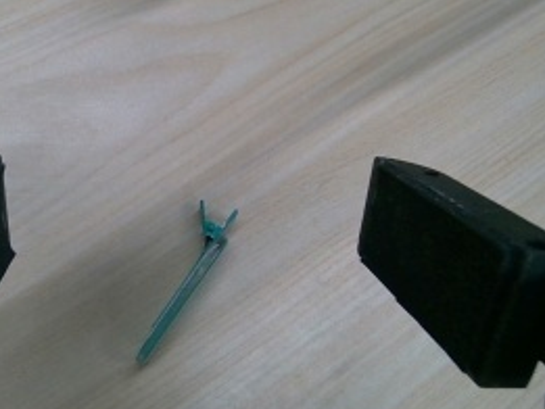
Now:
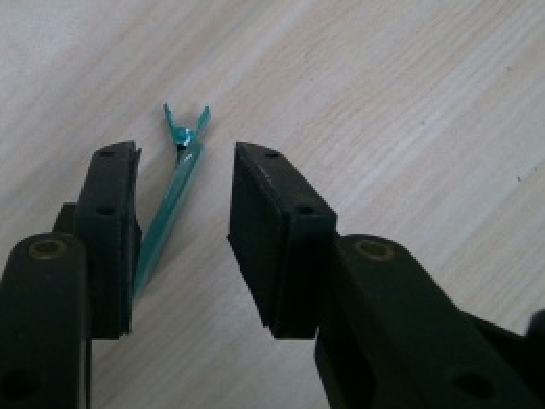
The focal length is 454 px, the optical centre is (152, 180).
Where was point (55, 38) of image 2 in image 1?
[121, 127]
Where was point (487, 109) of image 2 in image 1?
hidden
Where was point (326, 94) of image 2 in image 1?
[331, 222]
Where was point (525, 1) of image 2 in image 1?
[495, 183]
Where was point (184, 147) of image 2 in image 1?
[212, 238]
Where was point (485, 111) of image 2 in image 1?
hidden
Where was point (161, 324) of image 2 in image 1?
[159, 394]
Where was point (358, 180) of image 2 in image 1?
[348, 300]
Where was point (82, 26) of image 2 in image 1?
[145, 122]
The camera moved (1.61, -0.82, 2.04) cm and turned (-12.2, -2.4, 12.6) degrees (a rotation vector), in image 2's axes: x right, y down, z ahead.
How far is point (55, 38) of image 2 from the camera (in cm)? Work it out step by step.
Same point in image 1: (121, 127)
Lens distortion: small
With the camera's turn undone = (121, 127) rotated by (12.2, 2.4, -12.6) degrees = (117, 32)
Disparity in x = 117 − 55 = 62 px
Pixels from centre = 117 − 152 = -35 px
Depth = (focal length × move right − pixels from centre × move ahead) ÷ disparity = (454 × 1.61 − (-35) × 2.04) ÷ 62 = (730.94 − (-71.4)) ÷ 62 = 802.34 ÷ 62 = 12.9 cm
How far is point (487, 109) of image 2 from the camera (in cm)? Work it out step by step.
Same point in image 1: hidden, so can't triangulate
Depth ≈ 13.8 cm
